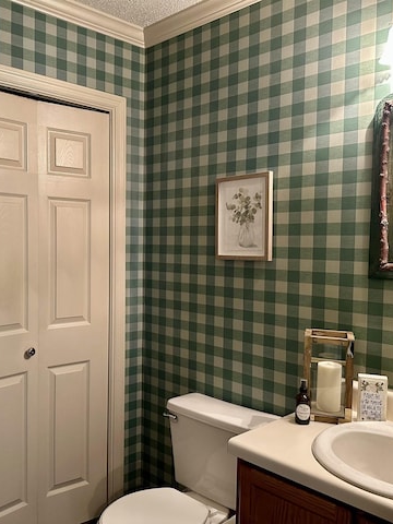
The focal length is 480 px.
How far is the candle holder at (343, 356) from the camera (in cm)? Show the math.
Endpoints: (330, 329), (325, 422)
True span ≈ 30.4 cm
Apparent span = √((330 − 325)² + (422 − 329)²) = 93 px
Distance = focal length × true span ÷ apparent span = 480 × 30.4 ÷ 93 = 156.9 cm
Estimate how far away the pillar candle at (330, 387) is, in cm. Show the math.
Endpoints: (330, 361), (328, 413)
True span ≈ 17.2 cm
Apparent span = √((330 − 328)² + (413 − 361)²) = 52 px
Distance = focal length × true span ÷ apparent span = 480 × 17.2 ÷ 52 = 158.8 cm
